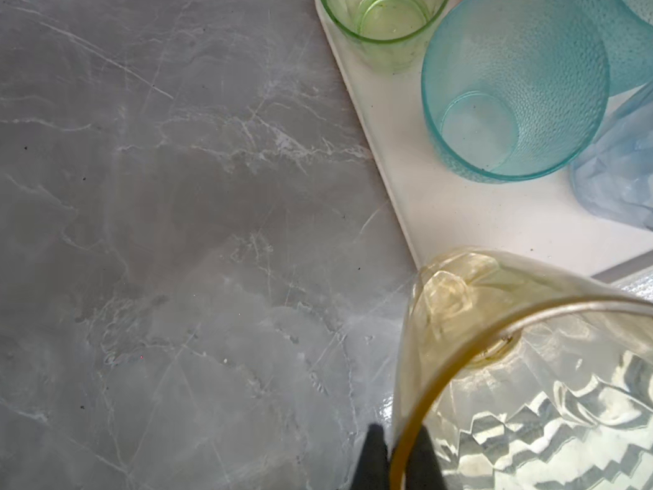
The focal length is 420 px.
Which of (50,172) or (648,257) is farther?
(50,172)

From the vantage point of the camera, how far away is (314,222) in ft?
1.007

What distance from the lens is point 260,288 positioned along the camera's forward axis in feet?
1.050

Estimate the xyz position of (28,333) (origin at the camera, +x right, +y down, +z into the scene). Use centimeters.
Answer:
(-21.7, 6.0, 36.6)

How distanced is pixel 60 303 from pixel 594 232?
39.1 cm

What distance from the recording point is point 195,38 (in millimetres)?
321

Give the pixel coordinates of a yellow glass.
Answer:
(590,427)

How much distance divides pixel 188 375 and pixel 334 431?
0.373 ft

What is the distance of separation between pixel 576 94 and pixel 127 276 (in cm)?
32.0

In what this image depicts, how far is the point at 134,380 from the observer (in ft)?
1.140

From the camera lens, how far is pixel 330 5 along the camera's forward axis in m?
0.218

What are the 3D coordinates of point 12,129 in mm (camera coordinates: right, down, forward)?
(-232, -84, 359)

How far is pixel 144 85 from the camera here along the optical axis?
1.090 feet

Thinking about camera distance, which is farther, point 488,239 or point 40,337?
point 40,337

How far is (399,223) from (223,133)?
5.60 inches

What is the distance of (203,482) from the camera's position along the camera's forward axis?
0.339 meters

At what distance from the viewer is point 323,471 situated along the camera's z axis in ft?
1.040

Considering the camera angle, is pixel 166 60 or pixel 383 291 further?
pixel 166 60
